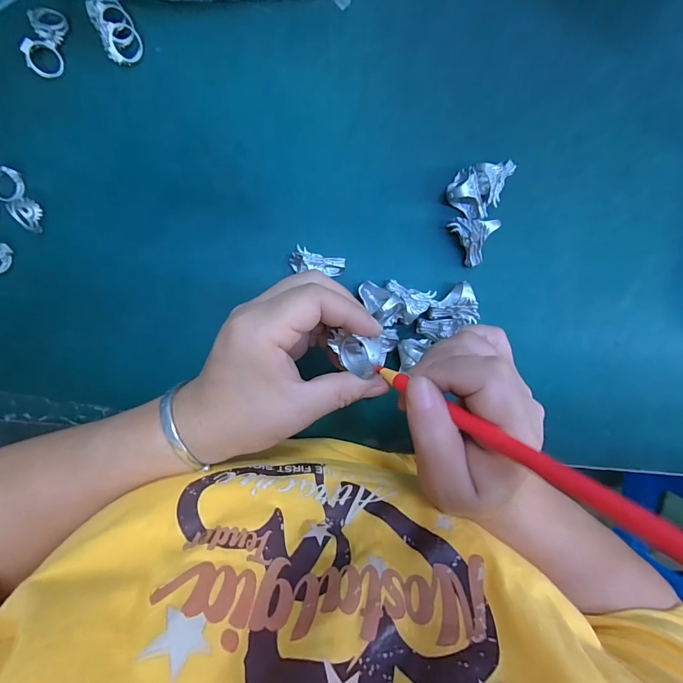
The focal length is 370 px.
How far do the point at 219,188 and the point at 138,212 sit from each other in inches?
2.38

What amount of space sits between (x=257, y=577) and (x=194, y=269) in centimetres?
20.7

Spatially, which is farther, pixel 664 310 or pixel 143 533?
pixel 664 310

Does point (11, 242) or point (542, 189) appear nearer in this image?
point (11, 242)

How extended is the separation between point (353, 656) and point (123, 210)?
0.973ft

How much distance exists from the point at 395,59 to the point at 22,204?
289 mm

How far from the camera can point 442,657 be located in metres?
0.146

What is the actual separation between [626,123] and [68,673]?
471mm

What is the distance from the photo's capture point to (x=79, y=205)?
0.261 metres

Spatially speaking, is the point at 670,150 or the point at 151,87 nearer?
the point at 151,87

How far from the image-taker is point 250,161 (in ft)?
0.893

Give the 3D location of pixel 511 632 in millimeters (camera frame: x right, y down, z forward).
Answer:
(71, 121, 154)

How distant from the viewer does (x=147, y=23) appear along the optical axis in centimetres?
25.4

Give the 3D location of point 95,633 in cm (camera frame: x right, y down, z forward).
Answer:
(-8.1, 9.6, 12.1)

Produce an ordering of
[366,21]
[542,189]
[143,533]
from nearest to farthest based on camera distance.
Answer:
1. [143,533]
2. [366,21]
3. [542,189]

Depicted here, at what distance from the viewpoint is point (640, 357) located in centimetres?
33.4

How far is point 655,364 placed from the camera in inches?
13.23

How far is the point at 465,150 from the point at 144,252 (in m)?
0.259

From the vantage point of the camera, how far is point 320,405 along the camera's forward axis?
0.195 m

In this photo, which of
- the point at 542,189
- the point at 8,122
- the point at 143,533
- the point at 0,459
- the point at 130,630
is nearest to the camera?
the point at 130,630

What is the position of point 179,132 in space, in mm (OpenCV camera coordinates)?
(-116, -151, 265)

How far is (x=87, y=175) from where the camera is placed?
260 millimetres

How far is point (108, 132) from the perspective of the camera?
260 mm
